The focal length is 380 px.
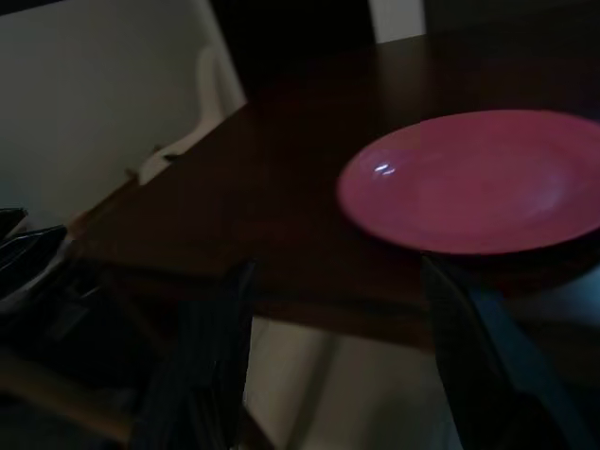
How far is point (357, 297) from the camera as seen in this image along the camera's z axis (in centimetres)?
24.9

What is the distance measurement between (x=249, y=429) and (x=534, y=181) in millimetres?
626

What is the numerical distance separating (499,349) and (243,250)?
0.880 feet

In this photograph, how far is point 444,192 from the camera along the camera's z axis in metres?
0.312

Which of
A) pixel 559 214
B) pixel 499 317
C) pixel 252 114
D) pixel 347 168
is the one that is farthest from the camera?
pixel 252 114

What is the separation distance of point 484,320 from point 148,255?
34.6 cm

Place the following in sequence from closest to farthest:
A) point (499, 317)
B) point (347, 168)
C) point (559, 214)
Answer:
1. point (499, 317)
2. point (559, 214)
3. point (347, 168)

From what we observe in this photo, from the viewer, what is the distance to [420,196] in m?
0.315

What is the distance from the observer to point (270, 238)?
32.7 centimetres

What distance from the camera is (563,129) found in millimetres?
307

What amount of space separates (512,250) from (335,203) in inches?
5.98

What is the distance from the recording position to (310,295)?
264 millimetres

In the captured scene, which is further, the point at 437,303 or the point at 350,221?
the point at 350,221

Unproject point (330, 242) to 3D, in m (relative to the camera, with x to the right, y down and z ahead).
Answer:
(0.024, 0.013, 0.298)

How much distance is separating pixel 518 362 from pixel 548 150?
295 mm

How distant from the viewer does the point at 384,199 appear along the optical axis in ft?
1.037

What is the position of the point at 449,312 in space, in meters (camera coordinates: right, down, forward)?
(0.034, 0.020, 0.088)

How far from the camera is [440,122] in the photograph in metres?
0.373

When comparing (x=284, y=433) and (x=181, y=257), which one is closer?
(x=181, y=257)

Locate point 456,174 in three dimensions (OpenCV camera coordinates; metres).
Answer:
(0.132, -0.043, 0.325)

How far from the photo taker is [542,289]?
0.216 metres

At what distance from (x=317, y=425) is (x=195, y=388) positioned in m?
0.907
